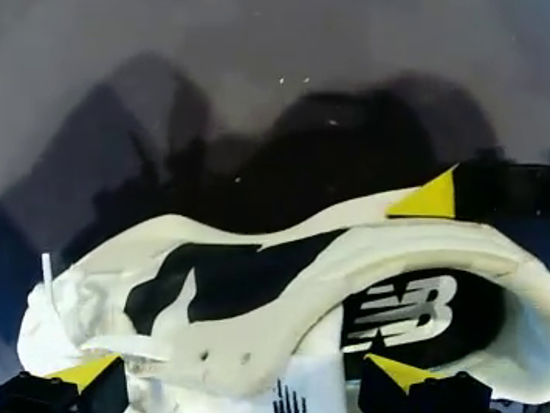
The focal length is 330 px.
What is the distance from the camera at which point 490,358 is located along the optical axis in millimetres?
105

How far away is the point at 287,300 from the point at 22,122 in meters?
0.223

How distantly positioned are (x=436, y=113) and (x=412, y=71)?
28 millimetres

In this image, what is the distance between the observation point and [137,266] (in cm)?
14.2

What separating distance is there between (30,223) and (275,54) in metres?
0.200

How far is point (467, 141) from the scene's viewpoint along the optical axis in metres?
0.171

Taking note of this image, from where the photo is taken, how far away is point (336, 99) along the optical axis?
0.173 m

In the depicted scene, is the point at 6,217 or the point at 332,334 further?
the point at 6,217

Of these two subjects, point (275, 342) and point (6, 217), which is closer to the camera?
point (275, 342)

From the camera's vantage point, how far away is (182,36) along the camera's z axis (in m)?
0.171

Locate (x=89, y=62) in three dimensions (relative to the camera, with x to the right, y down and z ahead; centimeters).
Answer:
(-11.8, -9.8, 17.4)

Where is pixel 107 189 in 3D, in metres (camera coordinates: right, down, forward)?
(-0.102, -0.012, 0.183)

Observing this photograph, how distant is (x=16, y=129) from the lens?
180 millimetres

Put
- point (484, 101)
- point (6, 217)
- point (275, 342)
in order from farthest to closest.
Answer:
point (6, 217)
point (484, 101)
point (275, 342)

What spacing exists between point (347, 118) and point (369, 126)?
0.013 meters

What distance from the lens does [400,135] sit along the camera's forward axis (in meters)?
0.173

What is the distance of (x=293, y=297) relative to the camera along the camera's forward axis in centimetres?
9.5

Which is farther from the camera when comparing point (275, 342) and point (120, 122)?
point (120, 122)

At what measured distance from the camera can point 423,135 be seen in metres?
0.173

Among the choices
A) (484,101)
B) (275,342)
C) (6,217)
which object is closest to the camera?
(275,342)

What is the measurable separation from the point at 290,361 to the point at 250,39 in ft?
0.541

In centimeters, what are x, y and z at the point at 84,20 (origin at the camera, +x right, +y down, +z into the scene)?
(-12.6, -13.3, 17.1)

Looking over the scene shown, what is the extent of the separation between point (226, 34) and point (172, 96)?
4.8cm
